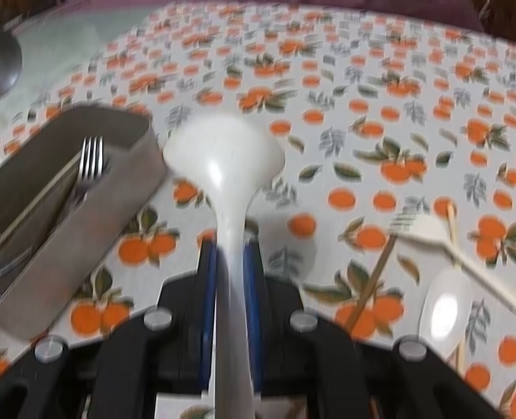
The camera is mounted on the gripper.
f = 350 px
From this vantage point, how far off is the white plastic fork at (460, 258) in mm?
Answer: 215 mm
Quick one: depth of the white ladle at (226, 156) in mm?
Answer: 145 mm
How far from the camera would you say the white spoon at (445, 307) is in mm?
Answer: 197 mm
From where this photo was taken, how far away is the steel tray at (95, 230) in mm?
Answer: 235 mm
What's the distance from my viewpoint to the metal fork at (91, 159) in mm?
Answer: 314 mm
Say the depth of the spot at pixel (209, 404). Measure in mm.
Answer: 181 mm
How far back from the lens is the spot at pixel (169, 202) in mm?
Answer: 285 mm
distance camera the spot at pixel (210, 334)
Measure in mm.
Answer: 81 mm
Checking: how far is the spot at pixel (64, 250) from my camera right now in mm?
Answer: 211 mm
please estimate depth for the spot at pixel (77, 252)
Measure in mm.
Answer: 222 mm
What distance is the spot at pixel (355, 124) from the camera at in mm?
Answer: 333 mm
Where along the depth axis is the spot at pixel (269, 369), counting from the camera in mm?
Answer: 74 mm
